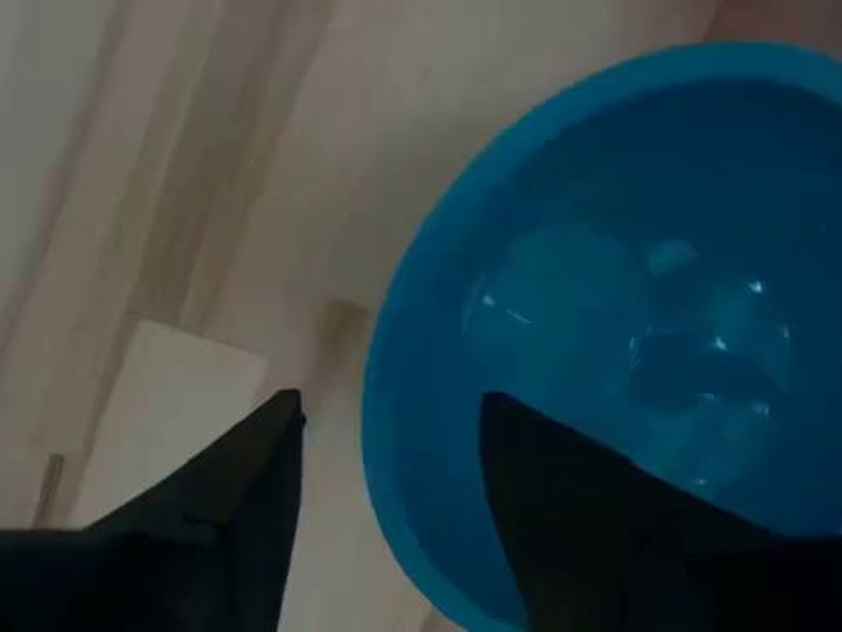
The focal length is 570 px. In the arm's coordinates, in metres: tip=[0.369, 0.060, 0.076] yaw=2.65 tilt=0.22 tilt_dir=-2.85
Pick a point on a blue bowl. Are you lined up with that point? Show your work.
Blue bowl: pixel (651, 274)
Going straight down, the gripper lands at: (378, 381)
Error right in the image ≈ 0.096 m
Error up in the image ≈ 0.020 m
Image right, in the arm's axes = (cos(yaw), sin(yaw)) = (cos(2.65), sin(2.65)) = (-0.882, 0.472)
Image up, in the arm's axes = (-sin(yaw), cos(yaw)) = (-0.472, -0.882)
Move = error right × image right + error up × image up = 0.096 × (-0.882, 0.472) + 0.020 × (-0.472, -0.882) = (-0.094, 0.028) m
Goal = tip + move = (0.369, 0.060) + (-0.094, 0.028) = (0.275, 0.088) m
Length of the move = √((-0.094)² + 0.028²) = 0.098 m
Lined up (within 0.02 m)? 0.098 ≥ 0.02, so no
